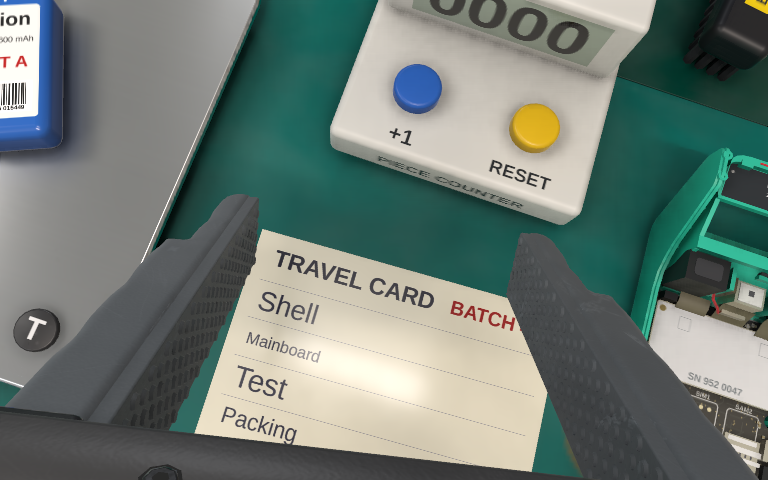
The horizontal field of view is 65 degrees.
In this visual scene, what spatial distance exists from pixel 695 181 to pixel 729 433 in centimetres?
11.2

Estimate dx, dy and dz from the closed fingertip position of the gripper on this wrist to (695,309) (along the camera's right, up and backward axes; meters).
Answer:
(0.141, -0.029, -0.068)

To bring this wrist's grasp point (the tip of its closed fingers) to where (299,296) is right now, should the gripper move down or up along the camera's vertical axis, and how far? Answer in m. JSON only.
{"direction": "down", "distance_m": 0.024}

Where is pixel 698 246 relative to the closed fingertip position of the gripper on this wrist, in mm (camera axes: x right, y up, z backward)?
(132, 0, -48)

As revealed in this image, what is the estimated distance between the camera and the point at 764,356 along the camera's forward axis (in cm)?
27.5

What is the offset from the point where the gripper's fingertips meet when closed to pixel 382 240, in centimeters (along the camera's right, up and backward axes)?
(-0.2, 0.2, -8.3)

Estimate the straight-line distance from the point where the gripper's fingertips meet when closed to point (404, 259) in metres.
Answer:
0.082

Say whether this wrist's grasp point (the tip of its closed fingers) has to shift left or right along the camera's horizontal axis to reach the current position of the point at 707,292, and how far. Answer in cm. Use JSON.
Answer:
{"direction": "right", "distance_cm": 14.1}

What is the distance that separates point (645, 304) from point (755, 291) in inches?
1.78

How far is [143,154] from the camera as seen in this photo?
0.899 feet

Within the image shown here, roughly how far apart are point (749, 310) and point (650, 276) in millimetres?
43

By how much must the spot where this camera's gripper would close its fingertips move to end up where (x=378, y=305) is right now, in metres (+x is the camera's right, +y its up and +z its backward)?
(-0.003, -0.028, -0.075)

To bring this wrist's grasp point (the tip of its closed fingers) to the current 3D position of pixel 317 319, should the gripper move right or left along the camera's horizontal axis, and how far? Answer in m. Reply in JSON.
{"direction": "left", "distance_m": 0.031}

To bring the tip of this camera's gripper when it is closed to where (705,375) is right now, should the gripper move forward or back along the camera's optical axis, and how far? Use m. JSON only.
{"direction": "forward", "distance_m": 0.063}

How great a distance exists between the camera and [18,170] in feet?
0.881

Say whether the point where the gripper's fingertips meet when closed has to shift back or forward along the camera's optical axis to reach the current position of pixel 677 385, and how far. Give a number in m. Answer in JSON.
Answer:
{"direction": "back", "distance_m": 0.084}

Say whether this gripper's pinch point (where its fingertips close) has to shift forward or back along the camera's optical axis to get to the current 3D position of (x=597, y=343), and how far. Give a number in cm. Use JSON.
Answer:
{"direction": "back", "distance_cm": 7.0}

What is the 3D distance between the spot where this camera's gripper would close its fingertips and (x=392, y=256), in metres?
0.081

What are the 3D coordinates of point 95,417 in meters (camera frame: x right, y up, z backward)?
(-0.044, -0.027, -0.093)

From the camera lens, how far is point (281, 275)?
0.930 ft
